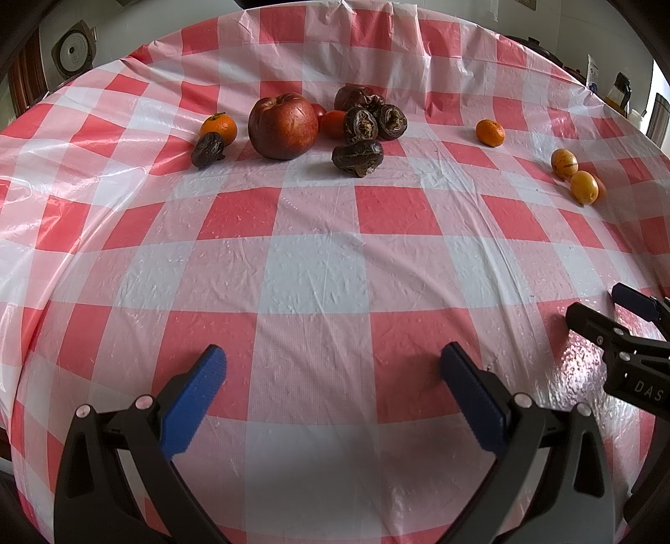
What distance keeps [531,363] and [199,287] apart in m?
0.196

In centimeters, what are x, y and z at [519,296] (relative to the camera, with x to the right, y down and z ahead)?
(11.6, 1.3, 13.1)

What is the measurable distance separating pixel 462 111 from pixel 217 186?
33.7cm

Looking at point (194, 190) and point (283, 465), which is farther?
point (194, 190)

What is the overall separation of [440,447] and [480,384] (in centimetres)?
3.9

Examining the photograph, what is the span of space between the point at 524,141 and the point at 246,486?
46.7 cm

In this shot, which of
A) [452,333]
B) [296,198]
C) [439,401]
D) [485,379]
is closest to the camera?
[485,379]

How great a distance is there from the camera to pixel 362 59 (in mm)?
236

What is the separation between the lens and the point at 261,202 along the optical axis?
0.183 m

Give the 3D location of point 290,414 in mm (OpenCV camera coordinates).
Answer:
(-19, 60, 99)

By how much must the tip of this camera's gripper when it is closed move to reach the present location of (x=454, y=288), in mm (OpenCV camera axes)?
(69, -27, 5)

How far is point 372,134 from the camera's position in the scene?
218 mm

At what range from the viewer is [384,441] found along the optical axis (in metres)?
0.091

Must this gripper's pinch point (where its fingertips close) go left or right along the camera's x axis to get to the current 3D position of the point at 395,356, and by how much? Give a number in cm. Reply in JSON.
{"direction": "right", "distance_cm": 2.9}

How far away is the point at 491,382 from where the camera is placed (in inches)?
2.90

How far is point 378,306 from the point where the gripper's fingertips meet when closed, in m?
0.030

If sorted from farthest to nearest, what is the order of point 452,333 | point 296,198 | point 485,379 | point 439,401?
1. point 296,198
2. point 452,333
3. point 439,401
4. point 485,379

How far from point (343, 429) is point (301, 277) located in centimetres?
8.3

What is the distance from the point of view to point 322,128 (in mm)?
238

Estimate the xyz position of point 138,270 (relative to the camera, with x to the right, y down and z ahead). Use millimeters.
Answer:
(-141, -3, 147)

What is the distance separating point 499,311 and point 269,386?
0.130 meters

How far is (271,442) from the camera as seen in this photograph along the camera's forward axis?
0.298ft

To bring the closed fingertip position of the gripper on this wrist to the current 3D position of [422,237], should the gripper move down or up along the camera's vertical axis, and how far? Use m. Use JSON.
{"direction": "up", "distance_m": 0.059}

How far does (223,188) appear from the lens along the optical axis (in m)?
0.198

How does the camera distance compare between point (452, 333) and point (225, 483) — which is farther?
point (452, 333)

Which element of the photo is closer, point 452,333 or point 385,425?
point 385,425

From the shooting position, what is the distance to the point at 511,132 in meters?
0.267
